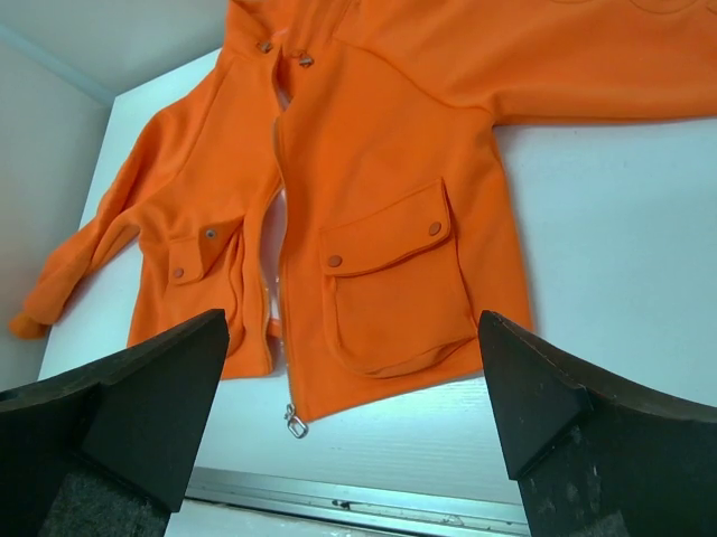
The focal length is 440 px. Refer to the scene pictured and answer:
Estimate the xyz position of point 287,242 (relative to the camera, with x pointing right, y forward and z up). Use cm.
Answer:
(-9.9, 53.5, 2.8)

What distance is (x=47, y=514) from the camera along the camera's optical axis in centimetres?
7.0

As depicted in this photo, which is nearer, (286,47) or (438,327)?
(438,327)

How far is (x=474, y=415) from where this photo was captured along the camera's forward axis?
396 mm

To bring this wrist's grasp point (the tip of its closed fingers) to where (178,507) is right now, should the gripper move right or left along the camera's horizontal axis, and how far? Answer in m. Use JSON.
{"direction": "left", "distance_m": 0.044}

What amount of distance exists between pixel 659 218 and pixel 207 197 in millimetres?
562

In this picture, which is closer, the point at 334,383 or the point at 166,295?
the point at 334,383

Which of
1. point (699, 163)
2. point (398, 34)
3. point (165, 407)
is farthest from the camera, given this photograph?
point (398, 34)

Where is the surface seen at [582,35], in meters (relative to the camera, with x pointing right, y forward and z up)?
(0.219, 0.447, 0.237)

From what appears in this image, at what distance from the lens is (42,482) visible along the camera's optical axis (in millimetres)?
66

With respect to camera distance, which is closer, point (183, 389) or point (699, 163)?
point (183, 389)

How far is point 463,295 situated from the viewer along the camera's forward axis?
0.41m

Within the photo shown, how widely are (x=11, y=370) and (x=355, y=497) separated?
677 mm

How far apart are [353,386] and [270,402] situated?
0.11 m

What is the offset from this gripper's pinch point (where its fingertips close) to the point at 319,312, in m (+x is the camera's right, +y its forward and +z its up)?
(-0.049, 0.350, -0.035)

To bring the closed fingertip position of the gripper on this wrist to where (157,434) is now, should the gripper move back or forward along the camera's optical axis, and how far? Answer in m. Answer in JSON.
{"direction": "back", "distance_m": 0.048}

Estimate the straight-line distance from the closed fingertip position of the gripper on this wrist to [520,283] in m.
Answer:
0.29

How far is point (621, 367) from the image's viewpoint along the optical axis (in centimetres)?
35.6

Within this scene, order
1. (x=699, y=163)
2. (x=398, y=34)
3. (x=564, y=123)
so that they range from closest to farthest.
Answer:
(x=699, y=163)
(x=564, y=123)
(x=398, y=34)

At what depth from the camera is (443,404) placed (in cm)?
41.2

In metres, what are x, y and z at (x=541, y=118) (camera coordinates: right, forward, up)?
(0.179, 0.453, 0.153)

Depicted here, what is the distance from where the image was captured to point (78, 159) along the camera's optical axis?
0.88 m

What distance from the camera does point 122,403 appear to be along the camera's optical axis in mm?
87

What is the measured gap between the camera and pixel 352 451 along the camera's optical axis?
439mm

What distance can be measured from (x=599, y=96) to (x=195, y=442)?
45.4 centimetres

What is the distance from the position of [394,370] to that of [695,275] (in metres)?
0.27

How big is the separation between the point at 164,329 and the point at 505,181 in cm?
48.5
